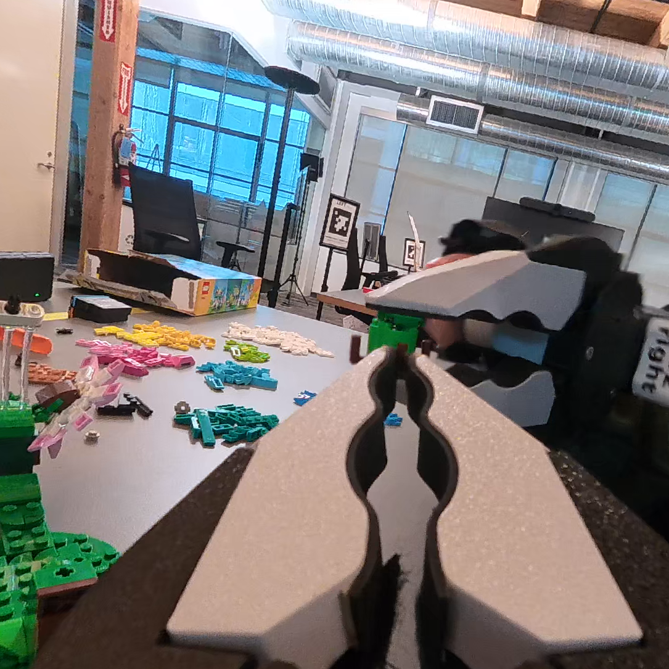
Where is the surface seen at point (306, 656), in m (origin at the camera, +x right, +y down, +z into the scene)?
(-0.004, 0.044, 0.063)

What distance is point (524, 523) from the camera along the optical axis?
73 millimetres

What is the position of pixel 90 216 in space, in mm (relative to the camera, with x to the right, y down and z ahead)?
(-1636, -760, 3853)

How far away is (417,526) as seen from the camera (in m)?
0.30

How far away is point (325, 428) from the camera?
100 mm

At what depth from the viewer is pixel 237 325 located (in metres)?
0.81

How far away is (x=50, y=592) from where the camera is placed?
6.05 inches

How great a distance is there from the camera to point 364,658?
0.610ft

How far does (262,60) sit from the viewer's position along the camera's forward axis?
5.46 m

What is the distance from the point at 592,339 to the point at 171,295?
71.2 cm

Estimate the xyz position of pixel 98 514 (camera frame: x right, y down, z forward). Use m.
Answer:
(-0.118, 0.094, 0.260)

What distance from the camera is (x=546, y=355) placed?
0.707 feet

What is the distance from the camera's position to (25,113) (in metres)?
4.82
